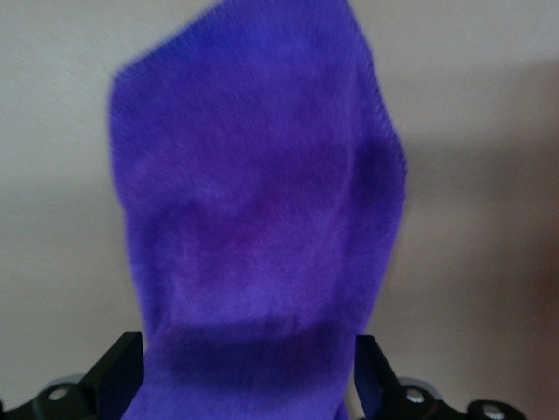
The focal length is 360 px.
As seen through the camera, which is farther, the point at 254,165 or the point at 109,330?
the point at 109,330

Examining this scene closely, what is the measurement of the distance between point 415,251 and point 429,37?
0.309ft

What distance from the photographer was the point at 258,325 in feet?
0.53

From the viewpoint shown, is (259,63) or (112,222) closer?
(259,63)

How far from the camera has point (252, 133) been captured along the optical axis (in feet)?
0.52

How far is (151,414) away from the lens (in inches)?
6.27

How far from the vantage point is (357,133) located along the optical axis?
0.16 m

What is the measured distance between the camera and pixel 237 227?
0.536 ft

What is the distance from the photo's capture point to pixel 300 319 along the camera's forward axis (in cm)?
16.4

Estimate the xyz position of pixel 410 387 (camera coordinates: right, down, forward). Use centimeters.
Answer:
(4.0, 5.4, 10.8)

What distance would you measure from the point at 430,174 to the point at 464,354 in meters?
0.10

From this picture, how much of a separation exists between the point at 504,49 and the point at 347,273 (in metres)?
0.12

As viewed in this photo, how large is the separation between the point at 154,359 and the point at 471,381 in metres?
0.16

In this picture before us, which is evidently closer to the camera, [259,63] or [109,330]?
[259,63]

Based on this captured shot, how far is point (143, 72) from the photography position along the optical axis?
157mm

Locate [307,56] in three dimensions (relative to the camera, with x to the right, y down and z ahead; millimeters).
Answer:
(12, -64, 151)

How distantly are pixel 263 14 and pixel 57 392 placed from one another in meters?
0.15

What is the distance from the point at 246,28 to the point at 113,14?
58 millimetres

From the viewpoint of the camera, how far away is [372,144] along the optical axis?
157 mm

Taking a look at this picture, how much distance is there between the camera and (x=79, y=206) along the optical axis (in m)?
0.17

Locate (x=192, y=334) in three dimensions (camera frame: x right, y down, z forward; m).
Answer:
(-0.040, 0.057, 0.163)
